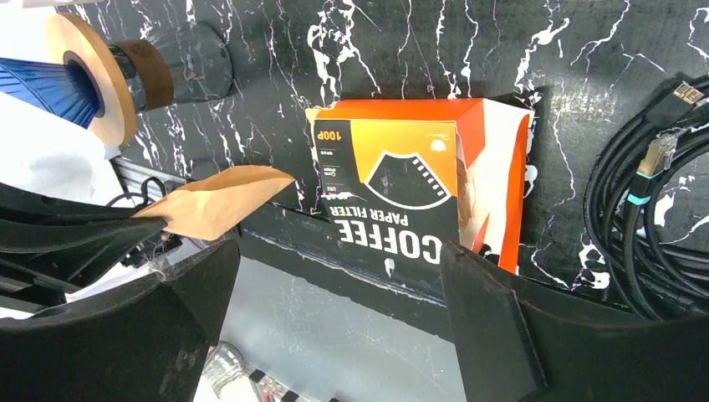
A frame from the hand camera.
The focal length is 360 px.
1. How far from the camera would you say the dripper @ (x=79, y=84) is in inches? Number only.
12.1
2. For my depth test, please say which of the filter @ (x=219, y=202) and the point at (x=193, y=266) is the farther object.
filter @ (x=219, y=202)
3. So is the box @ (x=402, y=172) further from the camera than 5 inches, would you say?
yes
4. I want to know how far the point at (x=235, y=205) is from the camera. (Unit: inches) Number only.
12.5
